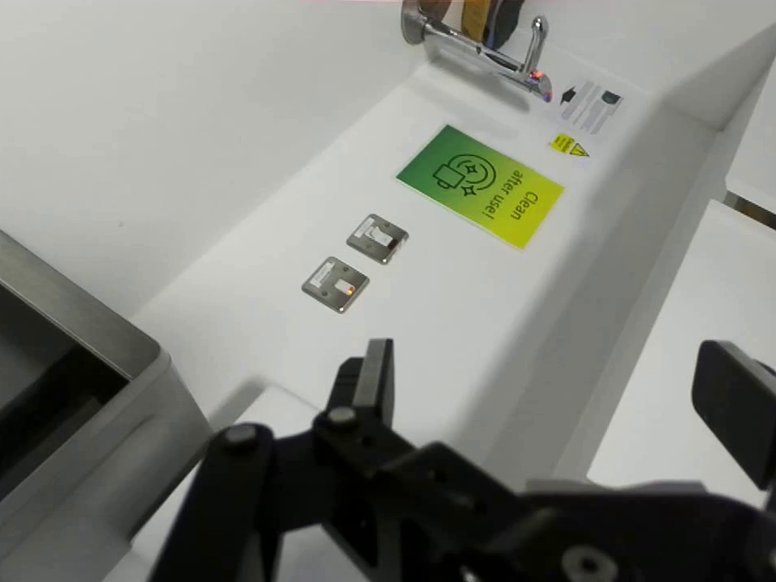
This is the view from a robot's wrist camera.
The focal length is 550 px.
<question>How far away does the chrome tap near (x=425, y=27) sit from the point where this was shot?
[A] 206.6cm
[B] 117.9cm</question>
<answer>[B] 117.9cm</answer>
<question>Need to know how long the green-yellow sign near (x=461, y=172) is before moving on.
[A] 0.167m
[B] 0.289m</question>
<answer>[B] 0.289m</answer>
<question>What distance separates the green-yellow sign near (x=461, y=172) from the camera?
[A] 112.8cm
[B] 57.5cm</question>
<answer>[A] 112.8cm</answer>
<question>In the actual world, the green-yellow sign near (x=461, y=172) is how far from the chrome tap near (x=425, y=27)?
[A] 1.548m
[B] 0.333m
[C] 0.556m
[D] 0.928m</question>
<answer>[B] 0.333m</answer>
